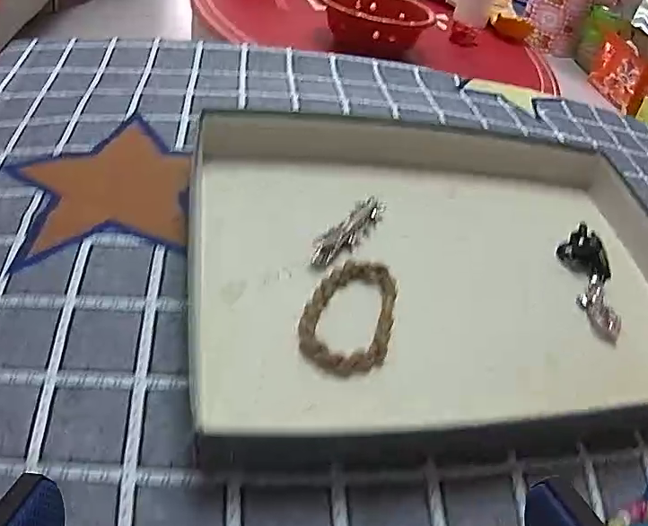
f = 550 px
**Question:** which of the spot at (287,146) and the spot at (89,320) does the camera see from farther away
**Answer:** spot at (287,146)

**Question:** I want to know how far the spot at (94,150) is from the spot at (133,120). [inches] Just the number.
**Answer:** 1.7

**Question:** Length of the straight line joining the spot at (101,461) and the spot at (542,31) in inches? Just the number.
**Answer:** 105.4

**Question:** what is distance of the spot at (542,31) to the camera
[inches] Just the number.
**Answer:** 91.2

**Question:** The spot at (101,461) and the spot at (94,150): which of them is farther from the lens?
**Answer:** spot at (94,150)

**Question:** What's the depth of the spot at (585,189) in this frame in inches? Just the number.
**Answer:** 15.2

